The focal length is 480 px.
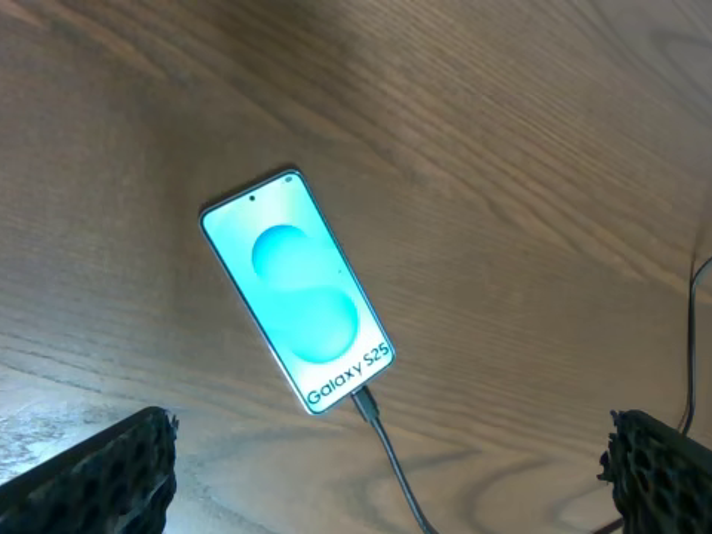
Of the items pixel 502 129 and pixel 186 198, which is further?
pixel 502 129

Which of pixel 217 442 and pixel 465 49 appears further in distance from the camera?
pixel 465 49

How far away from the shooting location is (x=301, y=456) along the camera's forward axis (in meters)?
0.314

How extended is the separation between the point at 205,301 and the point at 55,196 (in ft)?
0.309

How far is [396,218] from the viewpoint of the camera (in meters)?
0.344

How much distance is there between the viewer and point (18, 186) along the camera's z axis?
0.258 metres

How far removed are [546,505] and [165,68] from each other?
432mm

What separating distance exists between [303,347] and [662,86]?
44.6cm

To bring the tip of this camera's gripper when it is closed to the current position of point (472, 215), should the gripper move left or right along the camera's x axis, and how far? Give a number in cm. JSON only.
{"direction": "right", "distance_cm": 8.5}

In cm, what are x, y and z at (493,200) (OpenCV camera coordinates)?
(11.0, -5.3, 37.8)

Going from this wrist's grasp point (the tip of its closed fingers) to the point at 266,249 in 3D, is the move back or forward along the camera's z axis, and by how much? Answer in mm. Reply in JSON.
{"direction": "forward", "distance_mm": 203}

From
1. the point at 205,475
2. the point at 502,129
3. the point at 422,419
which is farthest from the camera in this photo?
the point at 502,129

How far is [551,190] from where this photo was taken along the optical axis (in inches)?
15.84

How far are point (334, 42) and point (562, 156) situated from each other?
0.718 feet

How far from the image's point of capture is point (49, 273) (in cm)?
26.3

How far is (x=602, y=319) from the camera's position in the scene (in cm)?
42.6

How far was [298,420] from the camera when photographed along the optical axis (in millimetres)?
314

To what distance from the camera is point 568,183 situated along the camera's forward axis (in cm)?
41.1

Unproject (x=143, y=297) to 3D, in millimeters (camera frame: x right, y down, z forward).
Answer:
(-119, 17, 279)

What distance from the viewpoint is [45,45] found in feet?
0.862

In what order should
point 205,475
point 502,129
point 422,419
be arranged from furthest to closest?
1. point 502,129
2. point 422,419
3. point 205,475

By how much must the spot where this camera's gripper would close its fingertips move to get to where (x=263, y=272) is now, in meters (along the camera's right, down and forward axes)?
(-0.062, -0.031, 0.203)

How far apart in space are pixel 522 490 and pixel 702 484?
1.203 feet

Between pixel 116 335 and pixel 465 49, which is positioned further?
pixel 465 49

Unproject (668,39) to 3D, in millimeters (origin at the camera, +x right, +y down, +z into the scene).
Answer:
(322, -235, 470)

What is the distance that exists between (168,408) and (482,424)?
22.9 centimetres

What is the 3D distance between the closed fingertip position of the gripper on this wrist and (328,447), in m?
0.243
